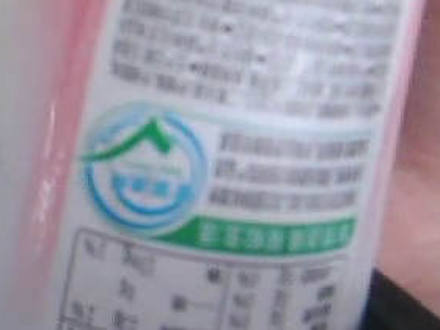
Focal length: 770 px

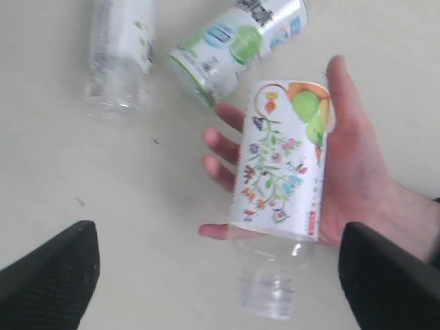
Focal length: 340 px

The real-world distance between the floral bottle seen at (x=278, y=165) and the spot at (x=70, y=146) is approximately 282 mm.
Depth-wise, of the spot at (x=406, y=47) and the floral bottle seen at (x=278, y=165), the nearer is the floral bottle seen at (x=278, y=165).
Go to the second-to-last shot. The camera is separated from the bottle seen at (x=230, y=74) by 78 mm.
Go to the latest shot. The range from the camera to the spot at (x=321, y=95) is 217 mm.
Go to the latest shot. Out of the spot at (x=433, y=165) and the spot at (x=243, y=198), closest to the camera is the spot at (x=243, y=198).
